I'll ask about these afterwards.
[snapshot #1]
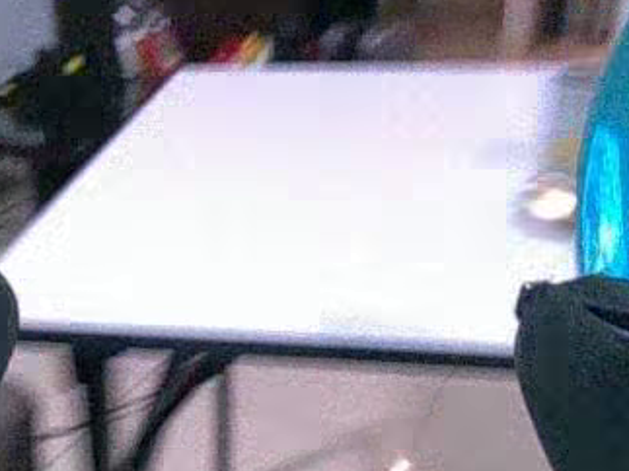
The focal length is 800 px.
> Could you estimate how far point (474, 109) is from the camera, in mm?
roughly 863 millimetres
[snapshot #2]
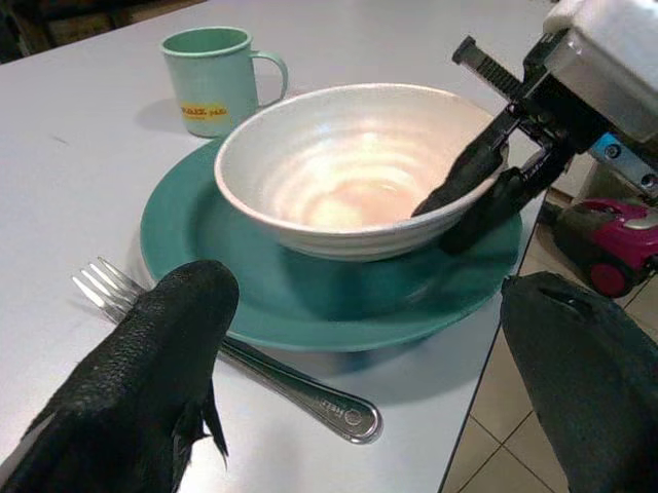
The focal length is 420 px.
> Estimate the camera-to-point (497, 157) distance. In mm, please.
roughly 193 millimetres
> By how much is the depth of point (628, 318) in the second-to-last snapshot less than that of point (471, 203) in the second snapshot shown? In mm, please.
106 millimetres
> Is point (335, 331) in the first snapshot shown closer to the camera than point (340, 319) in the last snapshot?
no
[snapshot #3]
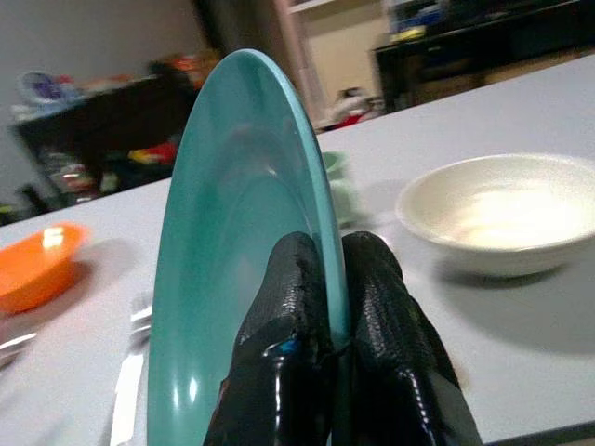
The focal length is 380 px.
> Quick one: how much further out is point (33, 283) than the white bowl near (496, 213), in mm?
roughly 94 millimetres
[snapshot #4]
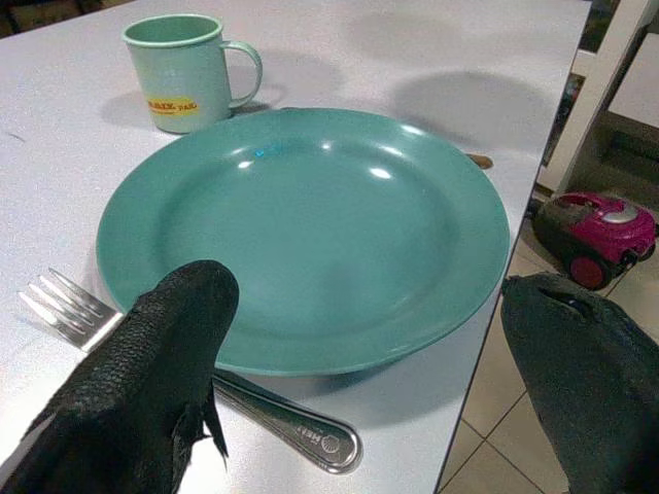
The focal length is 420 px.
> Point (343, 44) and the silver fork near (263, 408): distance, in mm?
roughly 473 millimetres
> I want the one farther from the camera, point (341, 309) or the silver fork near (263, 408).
point (341, 309)
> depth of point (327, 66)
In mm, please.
roughly 472 millimetres
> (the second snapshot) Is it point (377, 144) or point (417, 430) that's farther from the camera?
point (377, 144)
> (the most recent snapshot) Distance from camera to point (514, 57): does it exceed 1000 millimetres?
no
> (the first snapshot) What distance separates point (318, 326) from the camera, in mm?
roughly 479 millimetres
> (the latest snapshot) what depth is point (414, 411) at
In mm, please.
roughly 185 millimetres
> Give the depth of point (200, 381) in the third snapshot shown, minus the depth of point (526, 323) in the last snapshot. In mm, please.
106 millimetres
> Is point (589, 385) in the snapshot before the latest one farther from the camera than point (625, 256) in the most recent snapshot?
no
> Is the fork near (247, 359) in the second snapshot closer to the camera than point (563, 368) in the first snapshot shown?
no
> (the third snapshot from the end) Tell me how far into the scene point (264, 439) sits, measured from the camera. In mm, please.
roughly 184 millimetres
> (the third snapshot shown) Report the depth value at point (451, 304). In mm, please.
roughly 300 millimetres
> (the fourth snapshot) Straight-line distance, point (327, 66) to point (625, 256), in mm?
roughly 995 millimetres
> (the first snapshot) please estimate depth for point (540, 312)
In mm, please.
roughly 99 millimetres
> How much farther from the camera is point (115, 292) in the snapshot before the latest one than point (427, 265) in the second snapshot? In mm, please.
226 millimetres
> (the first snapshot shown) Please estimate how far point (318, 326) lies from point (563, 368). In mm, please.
roughly 388 millimetres
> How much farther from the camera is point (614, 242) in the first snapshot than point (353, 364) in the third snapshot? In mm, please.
140 millimetres
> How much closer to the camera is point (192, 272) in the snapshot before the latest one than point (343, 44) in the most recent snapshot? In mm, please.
306 millimetres
